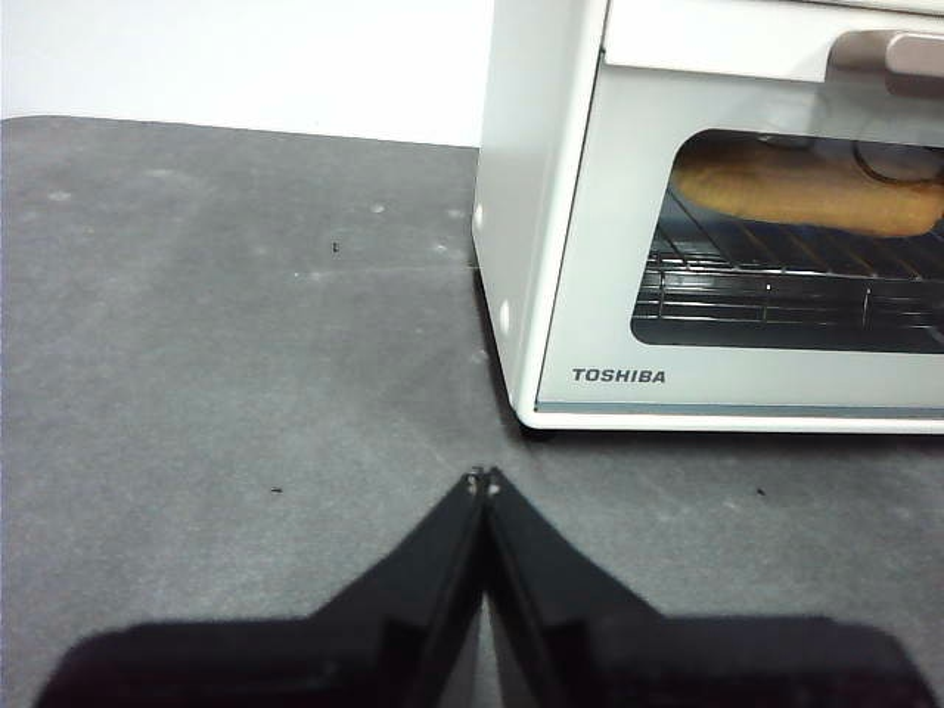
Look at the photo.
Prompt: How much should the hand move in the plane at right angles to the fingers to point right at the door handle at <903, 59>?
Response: Right 12.0 centimeters, up 8.3 centimeters.

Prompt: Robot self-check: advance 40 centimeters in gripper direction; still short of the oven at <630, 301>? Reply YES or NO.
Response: NO.

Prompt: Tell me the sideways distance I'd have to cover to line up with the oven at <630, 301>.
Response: Right 5.6 centimeters.

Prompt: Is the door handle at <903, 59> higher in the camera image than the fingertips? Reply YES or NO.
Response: YES.

